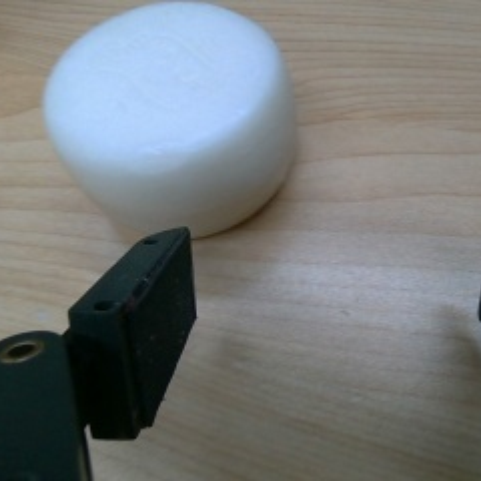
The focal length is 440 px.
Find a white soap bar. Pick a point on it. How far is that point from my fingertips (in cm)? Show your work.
Where the fingertips would meet: pixel (336, 265), depth: about 11.2 cm
White soap bar: pixel (169, 99), depth: about 10.5 cm
Forward = object depth - fingertip depth = 10.5 - 11.2 = -0.7 cm
Right of the fingertips: about -4.1 cm
Down from the fingertips: about -4.1 cm
Straight-line distance = sqrt(forward^2 + right^2 + down^2) = sqrt((-0.7)^2 + (-4.1)^2 + (-4.1)^2) = 5.8 cm
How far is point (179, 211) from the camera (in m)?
0.11
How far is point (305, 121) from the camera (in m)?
0.15
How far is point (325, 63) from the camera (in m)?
0.16
